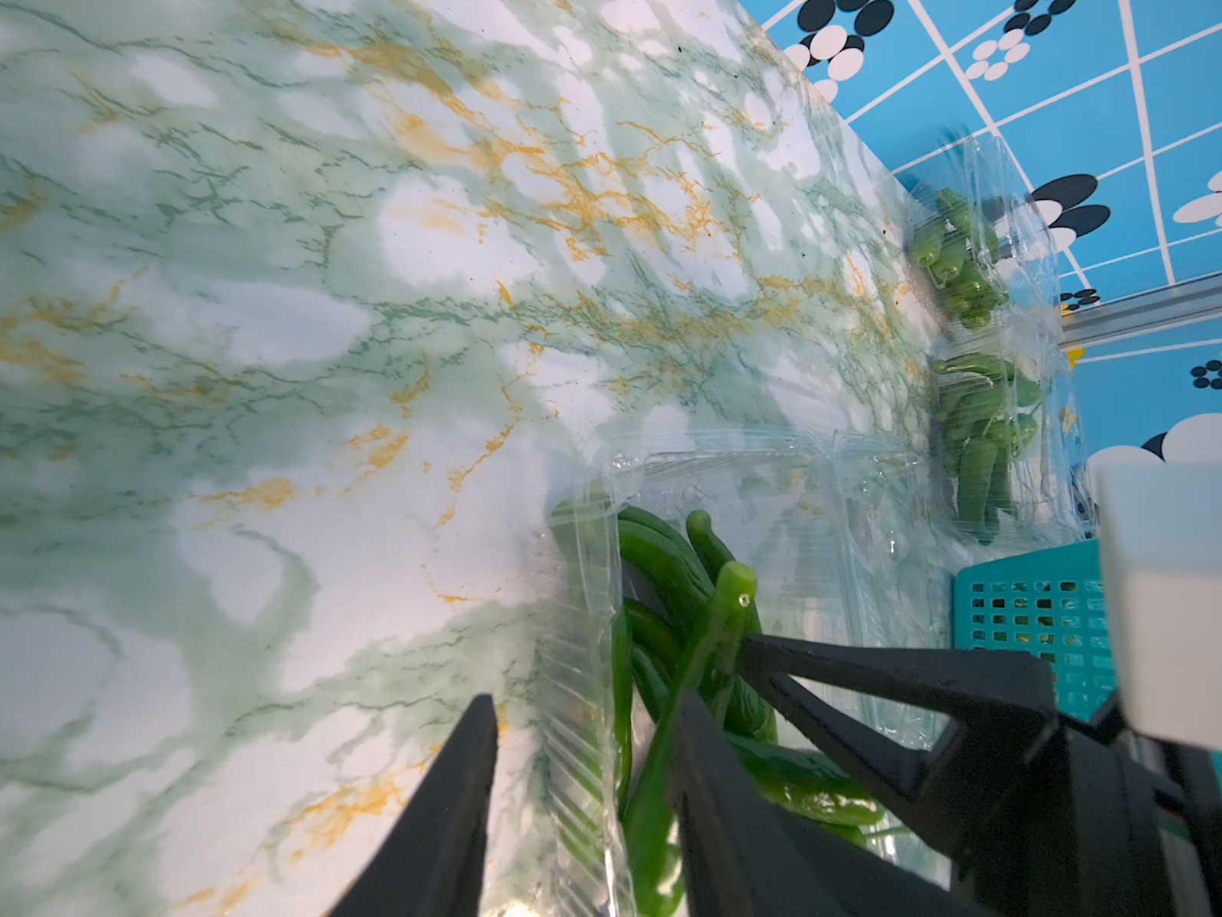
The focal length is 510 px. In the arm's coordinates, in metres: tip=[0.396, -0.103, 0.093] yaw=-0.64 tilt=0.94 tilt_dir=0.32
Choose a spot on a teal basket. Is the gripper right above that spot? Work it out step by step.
Teal basket: pixel (1027, 603)
Spot straight below the gripper: (413, 663)
Gap right in the image: about 0.407 m
Gap up in the image: about 0.005 m
Image right, in the arm's axes = (cos(yaw), sin(yaw)) = (cos(-0.64), sin(-0.64)) = (0.802, -0.597)
Image up, in the arm's axes = (-sin(yaw), cos(yaw)) = (0.597, 0.802)
Move = gap right * image right + gap up * image up = 0.407 * (0.802, -0.597) + 0.005 * (0.597, 0.802) = (0.329, -0.239) m
New position = tip + move = (0.396, -0.103) + (0.329, -0.239) = (0.725, -0.342) m
Length of the move = sqrt(0.329^2 + (-0.239)^2) = 0.407 m
Lined up (within 0.02 m)? 0.407 >= 0.02, so no
